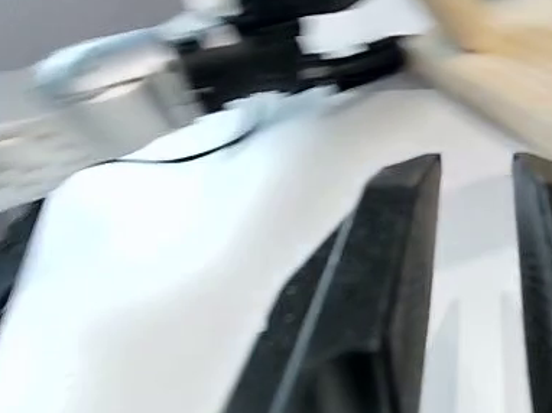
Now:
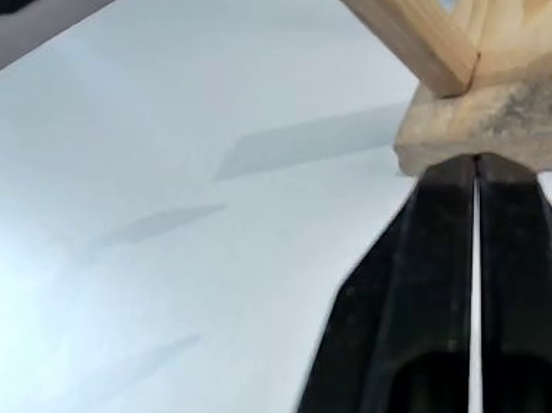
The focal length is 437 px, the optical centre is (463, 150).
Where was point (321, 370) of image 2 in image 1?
on the gripper
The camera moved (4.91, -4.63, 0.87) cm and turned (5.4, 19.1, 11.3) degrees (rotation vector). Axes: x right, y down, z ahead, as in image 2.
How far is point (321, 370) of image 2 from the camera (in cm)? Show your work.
Match in image 1: it moves with the camera, so can't triangulate
Depth by eye ≈ 5.7 cm
